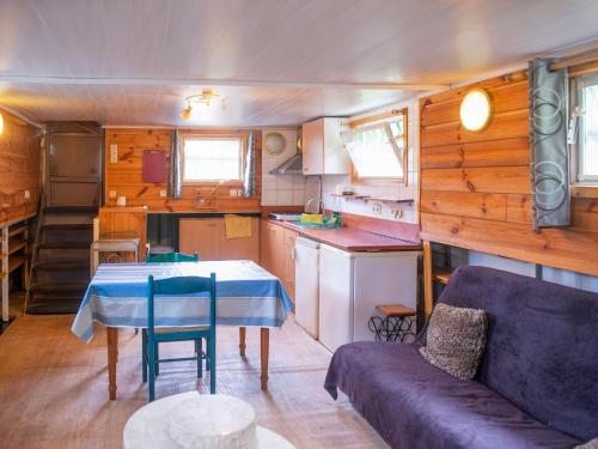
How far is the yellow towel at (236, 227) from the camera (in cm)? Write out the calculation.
Edges: (224, 227), (252, 227)
True size ~ 34.6 cm
Size in pixels = 252 - 224 = 28 px
Focal length ~ 580 px
Distance from the camera = focal length * true size / size in pixels = 580 * 34.6 / 28 = 716.7 cm
